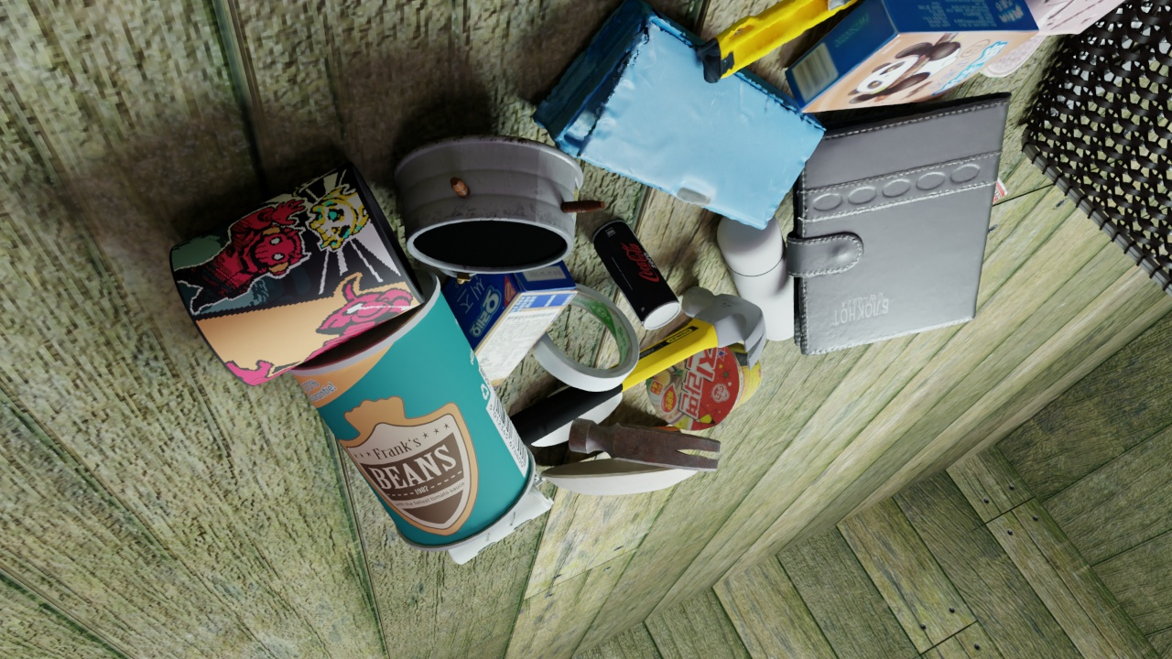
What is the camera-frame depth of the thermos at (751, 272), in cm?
75.9
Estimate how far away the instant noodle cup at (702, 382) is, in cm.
86.9
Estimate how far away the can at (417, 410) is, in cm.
51.4
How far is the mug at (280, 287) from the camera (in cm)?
45.5
